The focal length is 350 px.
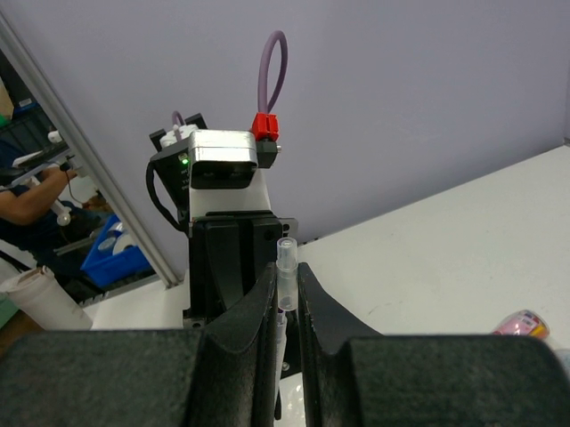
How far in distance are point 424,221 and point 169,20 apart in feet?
2.100

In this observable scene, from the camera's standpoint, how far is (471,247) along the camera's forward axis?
0.654 metres

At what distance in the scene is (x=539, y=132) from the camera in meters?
0.848

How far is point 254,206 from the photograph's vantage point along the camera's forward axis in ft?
0.847

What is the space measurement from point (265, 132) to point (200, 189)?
2.34 inches

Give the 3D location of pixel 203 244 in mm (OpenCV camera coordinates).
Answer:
(-60, 17, 239)

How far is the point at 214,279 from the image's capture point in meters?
0.229

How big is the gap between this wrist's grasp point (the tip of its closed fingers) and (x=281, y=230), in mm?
97

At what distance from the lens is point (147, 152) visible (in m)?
0.729

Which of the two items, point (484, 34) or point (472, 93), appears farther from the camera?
point (472, 93)

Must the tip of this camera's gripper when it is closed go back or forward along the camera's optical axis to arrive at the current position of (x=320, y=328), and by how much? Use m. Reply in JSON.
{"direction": "back", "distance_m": 0.070}

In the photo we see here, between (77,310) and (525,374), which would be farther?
(77,310)

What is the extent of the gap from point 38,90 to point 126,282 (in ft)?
2.076

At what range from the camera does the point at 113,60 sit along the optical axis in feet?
2.102

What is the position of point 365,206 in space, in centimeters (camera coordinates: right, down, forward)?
(18.3, -3.0, 87.4)

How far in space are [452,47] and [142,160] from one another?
68.9 cm

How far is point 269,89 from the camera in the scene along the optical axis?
2.319 ft

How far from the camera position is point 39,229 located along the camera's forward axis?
141.6 cm

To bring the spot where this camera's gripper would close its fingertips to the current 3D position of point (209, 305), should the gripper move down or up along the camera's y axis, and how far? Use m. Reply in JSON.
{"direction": "down", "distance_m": 0.045}

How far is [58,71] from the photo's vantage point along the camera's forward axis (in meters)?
0.636

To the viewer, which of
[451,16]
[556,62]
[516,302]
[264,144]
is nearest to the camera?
[264,144]

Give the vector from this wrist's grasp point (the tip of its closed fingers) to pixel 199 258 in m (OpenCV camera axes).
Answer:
(-0.064, 0.010, 0.098)

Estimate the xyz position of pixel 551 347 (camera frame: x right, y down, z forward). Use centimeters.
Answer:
(34.2, 16.9, 45.6)

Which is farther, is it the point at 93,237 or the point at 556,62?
the point at 93,237

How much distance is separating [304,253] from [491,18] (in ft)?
2.054

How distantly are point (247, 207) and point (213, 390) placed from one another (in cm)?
22.2

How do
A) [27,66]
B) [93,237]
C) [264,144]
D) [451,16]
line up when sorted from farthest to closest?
[93,237]
[451,16]
[27,66]
[264,144]
